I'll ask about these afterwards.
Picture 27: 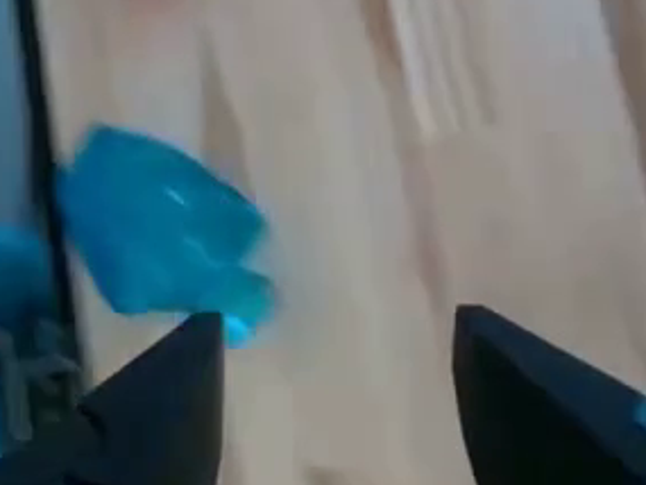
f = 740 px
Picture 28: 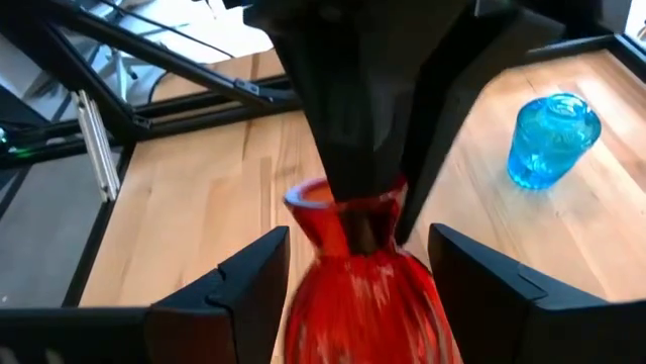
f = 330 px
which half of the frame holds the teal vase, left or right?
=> right
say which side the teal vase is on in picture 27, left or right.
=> left
